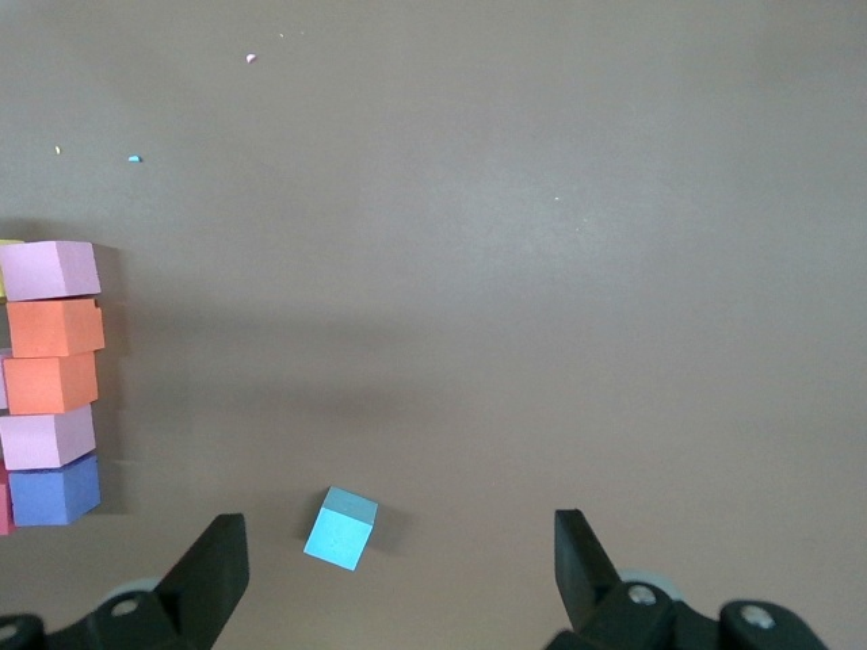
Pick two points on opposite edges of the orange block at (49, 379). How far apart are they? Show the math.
Physical span ≈ 5.9 cm
Endpoints: (48, 358), (52, 412)
Span in pixels = √((52 − 48)² + (412 − 358)²) = 54 px
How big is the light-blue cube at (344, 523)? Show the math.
Physical span ≈ 7.7 cm
Endpoints: (329, 561), (356, 495)
Span in pixels = √((356 − 329)² + (561 − 495)²) = 71 px
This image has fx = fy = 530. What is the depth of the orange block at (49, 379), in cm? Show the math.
Depth = focal length × physical span / span in pixels = 530 × 5.9 / 54 = 57.9 cm
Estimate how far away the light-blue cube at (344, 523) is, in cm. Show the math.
Depth = focal length × physical span / span in pixels = 530 × 7.7 / 71 = 57.5 cm
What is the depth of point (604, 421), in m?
0.626
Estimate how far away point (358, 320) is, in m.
0.612
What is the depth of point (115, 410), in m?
0.624
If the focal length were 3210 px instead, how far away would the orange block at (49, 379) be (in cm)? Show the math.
Depth = focal length × physical span / span in pixels = 3210 × 5.9 / 54 = 350.7 cm
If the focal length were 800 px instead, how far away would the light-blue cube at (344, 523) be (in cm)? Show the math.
Depth = focal length × physical span / span in pixels = 800 × 7.7 / 71 = 86.8 cm
